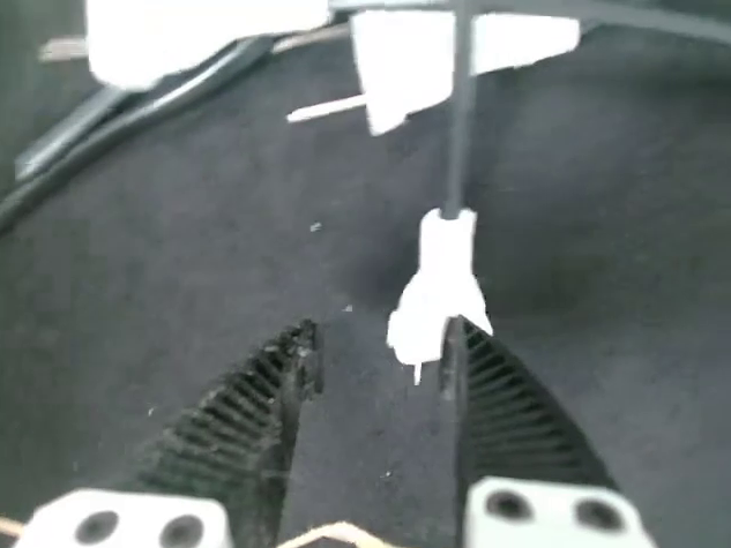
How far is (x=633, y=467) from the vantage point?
6.18 inches

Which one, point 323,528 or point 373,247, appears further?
point 323,528

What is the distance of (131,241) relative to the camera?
125 millimetres

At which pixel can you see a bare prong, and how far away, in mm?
(326,109), 108 mm

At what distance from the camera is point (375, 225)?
0.121 metres

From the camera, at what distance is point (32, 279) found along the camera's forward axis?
131 millimetres

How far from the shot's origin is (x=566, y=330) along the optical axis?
0.133 meters

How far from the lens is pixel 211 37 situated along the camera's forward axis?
0.089 m

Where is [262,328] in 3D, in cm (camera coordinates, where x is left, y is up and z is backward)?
(2.7, -1.4, -13.6)

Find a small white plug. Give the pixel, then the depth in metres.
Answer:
[441,301], 0.116 metres

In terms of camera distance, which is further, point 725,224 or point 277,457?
point 725,224

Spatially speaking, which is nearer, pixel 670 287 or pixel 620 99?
pixel 620 99

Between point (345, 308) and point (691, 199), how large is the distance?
0.081m

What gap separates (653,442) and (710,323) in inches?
1.63

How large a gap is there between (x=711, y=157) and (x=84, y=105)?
0.131 metres

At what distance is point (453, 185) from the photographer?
0.106 metres

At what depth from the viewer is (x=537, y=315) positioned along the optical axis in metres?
0.131

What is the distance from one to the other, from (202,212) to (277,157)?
23 millimetres

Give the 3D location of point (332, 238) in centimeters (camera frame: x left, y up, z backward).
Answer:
(0.8, 0.8, -12.3)

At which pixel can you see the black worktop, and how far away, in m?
(135, 263), 0.128 m
